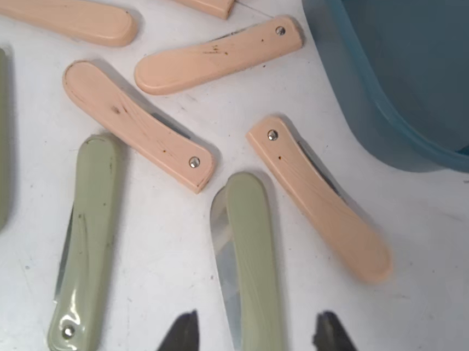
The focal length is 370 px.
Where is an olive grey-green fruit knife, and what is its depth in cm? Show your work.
Position in the image: (75, 329)
Edge pixels: (64, 243), (112, 251)
Size in pixels = √((112 − 64)² + (251 − 243)²) = 49 px
Real size ≈ 2.3 cm
Depth = focal length × real size ÷ size in pixels = 370 × 2.3 ÷ 49 = 17.4 cm
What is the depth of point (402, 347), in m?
0.183
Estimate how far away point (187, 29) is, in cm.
22.7
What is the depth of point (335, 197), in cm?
19.3
